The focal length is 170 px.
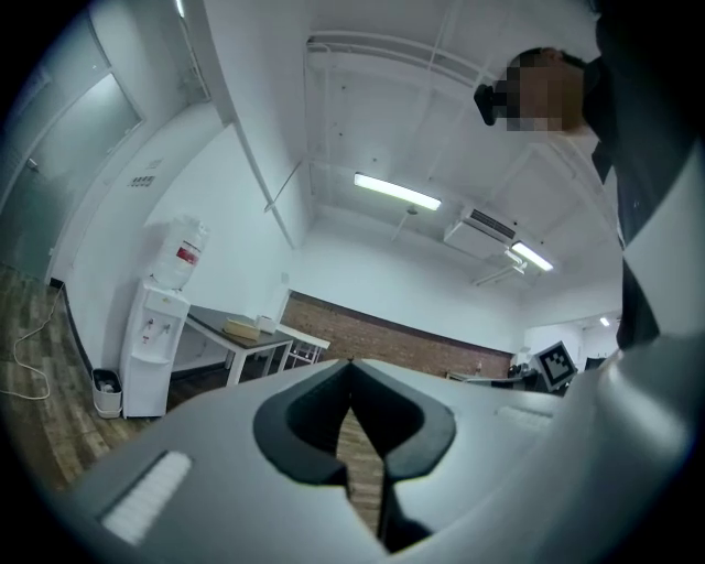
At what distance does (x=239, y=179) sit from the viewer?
119.5cm

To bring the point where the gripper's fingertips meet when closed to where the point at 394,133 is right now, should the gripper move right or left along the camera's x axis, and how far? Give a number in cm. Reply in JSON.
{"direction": "right", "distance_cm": 58.2}

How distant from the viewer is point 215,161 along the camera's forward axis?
875 millimetres

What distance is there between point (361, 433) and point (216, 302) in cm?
204.0

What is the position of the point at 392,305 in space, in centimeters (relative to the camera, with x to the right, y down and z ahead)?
(79.3, 41.0, 294.6)

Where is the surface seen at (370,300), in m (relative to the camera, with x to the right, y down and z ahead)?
(0.389, 0.306, 2.946)

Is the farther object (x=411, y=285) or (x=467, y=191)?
(x=411, y=285)

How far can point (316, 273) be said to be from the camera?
3.004m

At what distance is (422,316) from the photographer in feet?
9.601

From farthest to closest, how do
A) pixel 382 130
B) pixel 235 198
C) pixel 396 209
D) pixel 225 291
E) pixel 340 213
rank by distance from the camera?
pixel 340 213
pixel 396 209
pixel 382 130
pixel 225 291
pixel 235 198

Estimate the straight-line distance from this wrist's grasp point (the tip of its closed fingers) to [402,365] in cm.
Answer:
323.5

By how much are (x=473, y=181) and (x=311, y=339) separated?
325.3 centimetres

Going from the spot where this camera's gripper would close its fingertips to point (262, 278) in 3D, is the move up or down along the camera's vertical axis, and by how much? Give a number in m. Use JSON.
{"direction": "up", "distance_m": 0.125}

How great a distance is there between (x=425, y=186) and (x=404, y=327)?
2.465 metres

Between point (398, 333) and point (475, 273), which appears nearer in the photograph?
point (398, 333)

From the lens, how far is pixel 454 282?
3.156 m

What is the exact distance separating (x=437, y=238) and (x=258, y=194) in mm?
3064

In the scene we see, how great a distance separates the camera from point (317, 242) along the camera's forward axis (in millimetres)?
3171

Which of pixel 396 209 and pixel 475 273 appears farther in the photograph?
pixel 475 273

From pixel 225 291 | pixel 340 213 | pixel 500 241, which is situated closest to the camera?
pixel 225 291

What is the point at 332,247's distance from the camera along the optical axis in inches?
124.57

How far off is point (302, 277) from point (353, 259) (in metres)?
0.997

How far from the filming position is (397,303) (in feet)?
9.713

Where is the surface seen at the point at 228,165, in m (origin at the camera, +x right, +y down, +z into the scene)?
(-0.976, -0.956, 1.010)

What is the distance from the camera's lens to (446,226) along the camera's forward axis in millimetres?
2779

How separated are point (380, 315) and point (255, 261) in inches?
85.07

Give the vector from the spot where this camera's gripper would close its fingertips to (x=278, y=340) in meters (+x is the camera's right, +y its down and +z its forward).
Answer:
(-0.616, 0.445, 1.220)
